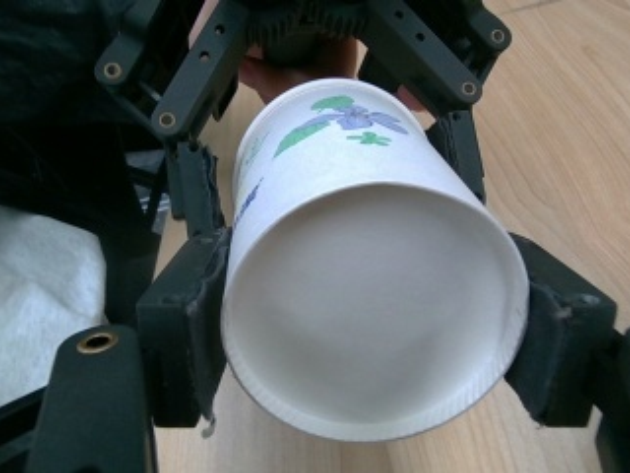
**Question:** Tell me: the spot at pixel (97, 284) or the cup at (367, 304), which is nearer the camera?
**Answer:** The cup at (367, 304).

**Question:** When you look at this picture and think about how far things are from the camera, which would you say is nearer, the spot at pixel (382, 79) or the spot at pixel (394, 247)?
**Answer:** The spot at pixel (394, 247).

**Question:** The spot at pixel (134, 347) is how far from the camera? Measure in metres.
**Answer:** 0.065m.

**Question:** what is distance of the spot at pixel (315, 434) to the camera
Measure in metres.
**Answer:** 0.078m.

